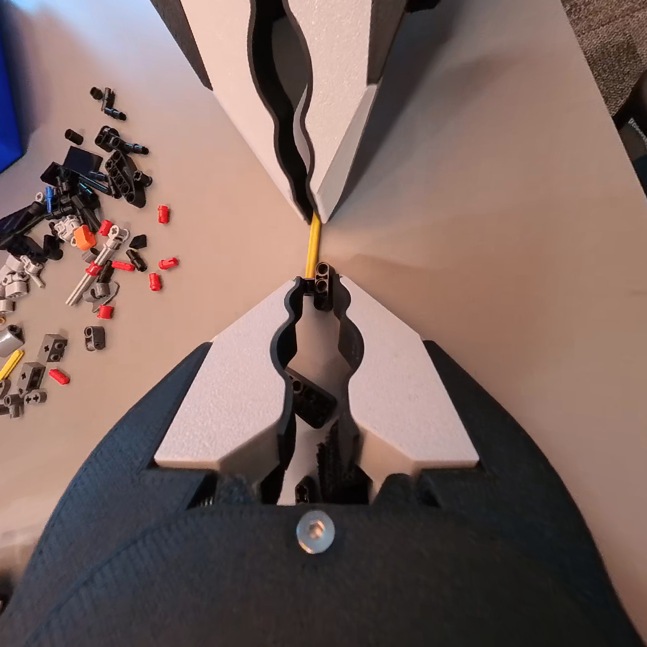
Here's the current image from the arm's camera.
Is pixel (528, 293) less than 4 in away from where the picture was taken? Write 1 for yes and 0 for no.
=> 0
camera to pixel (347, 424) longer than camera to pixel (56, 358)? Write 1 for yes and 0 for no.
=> 0
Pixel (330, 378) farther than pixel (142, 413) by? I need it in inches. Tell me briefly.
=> Just about 3.1 in.
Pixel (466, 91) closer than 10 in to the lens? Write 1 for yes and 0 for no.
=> 1
